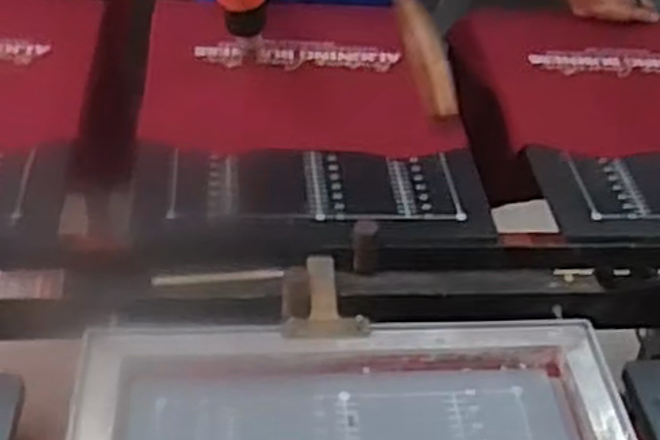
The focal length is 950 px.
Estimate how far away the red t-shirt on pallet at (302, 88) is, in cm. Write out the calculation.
Edge pixels: (137, 116), (464, 129)
True size ~ 43.8 cm
Size in the image = sqrt((464 - 137)**2 + (129 - 116)**2) = 327 px
Distance = focal length * true size / size in the image = 950 * 43.8 / 327 = 127.2 cm
